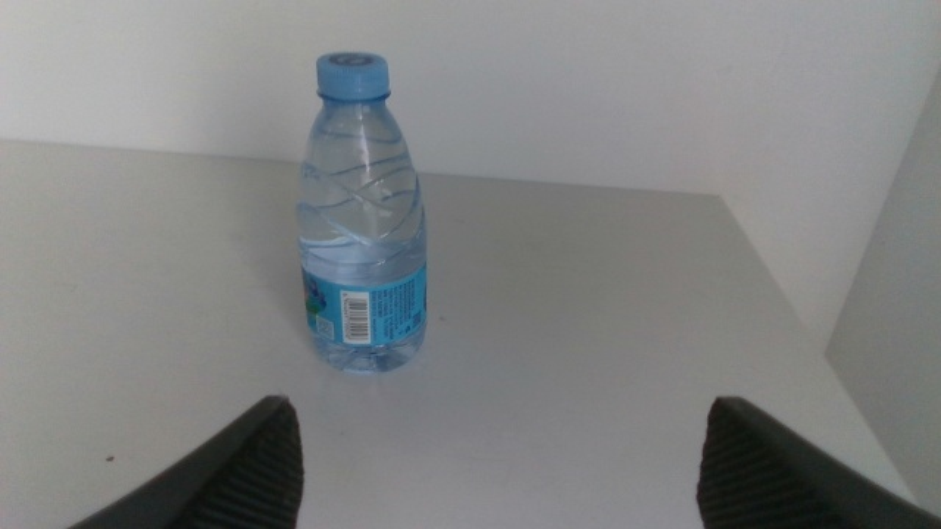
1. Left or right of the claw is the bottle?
left
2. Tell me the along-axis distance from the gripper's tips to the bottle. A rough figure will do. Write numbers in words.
twenty-one centimetres
